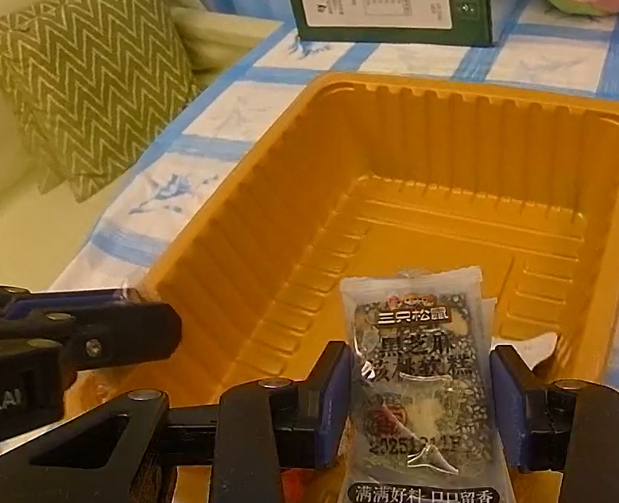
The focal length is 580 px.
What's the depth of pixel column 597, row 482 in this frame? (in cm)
6.4 centimeters
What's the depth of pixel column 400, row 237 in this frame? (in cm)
35.2 centimeters
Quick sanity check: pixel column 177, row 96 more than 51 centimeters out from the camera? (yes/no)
yes
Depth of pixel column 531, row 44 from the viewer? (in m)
0.469 meters
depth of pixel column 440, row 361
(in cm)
13.7 centimeters
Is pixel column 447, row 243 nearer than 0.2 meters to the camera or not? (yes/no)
no
